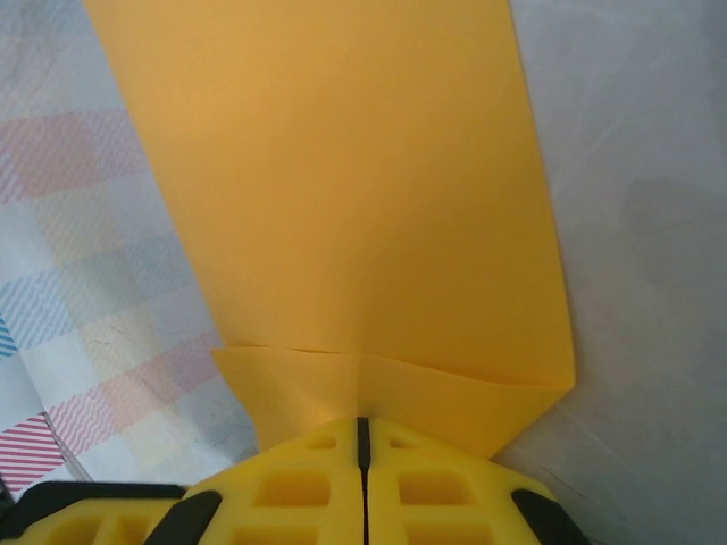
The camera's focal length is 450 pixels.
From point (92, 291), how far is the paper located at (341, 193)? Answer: Roughly 6.8 in.
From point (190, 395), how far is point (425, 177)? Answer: Roughly 5.3 in.
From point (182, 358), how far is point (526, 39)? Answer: Roughly 5.6 in.
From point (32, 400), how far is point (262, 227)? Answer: Roughly 24.2 in.
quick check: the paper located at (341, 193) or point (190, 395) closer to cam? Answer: The paper located at (341, 193).
